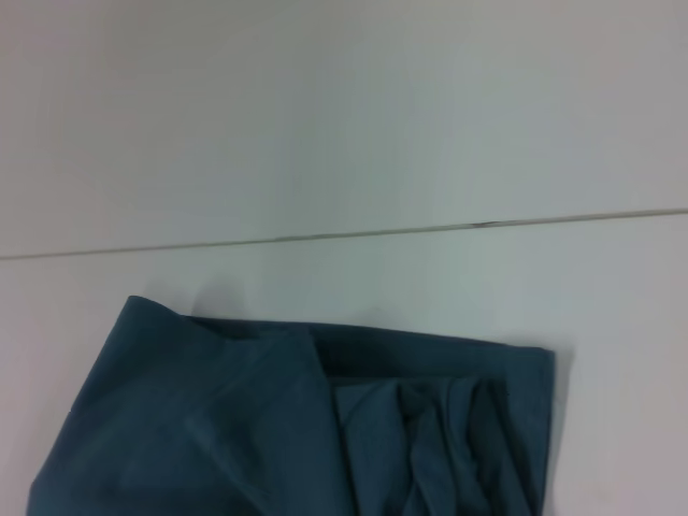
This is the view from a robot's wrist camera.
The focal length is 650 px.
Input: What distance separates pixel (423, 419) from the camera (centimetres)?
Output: 29.8 cm
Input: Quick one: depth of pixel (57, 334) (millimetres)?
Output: 503 mm
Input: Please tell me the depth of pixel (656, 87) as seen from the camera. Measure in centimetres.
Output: 38.4 cm
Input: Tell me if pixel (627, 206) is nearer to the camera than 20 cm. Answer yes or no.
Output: No
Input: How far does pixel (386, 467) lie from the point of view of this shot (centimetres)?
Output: 29.1 cm
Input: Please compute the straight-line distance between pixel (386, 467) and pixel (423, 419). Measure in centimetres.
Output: 2.7 cm
